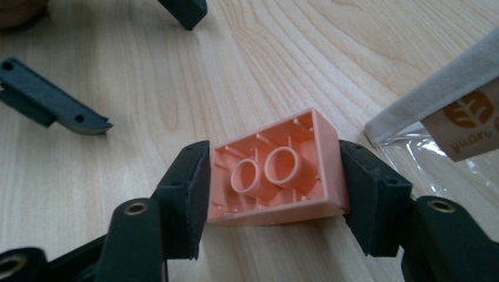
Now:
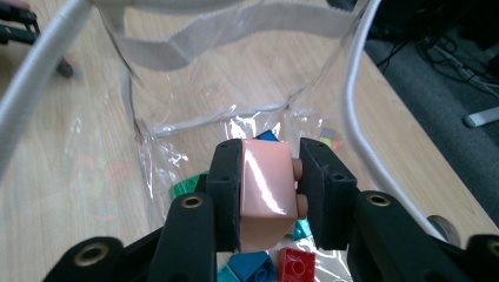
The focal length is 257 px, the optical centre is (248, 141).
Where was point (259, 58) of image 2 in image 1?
out of view
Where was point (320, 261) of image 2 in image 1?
out of view
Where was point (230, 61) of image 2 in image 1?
out of view
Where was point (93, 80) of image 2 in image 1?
[239, 30]
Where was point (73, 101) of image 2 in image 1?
[210, 72]
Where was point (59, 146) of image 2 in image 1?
hidden
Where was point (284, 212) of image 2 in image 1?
moved
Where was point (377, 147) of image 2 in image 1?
out of view
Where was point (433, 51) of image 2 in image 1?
out of view
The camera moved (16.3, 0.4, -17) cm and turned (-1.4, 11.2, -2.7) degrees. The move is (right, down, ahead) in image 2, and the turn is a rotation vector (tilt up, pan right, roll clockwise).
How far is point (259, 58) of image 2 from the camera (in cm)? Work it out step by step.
Same point in image 1: out of view, so can't triangulate
Estimated depth ≈ 38.6 cm
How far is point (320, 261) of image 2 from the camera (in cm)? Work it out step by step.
Same point in image 1: out of view, so can't triangulate
Estimated depth ≈ 27.3 cm
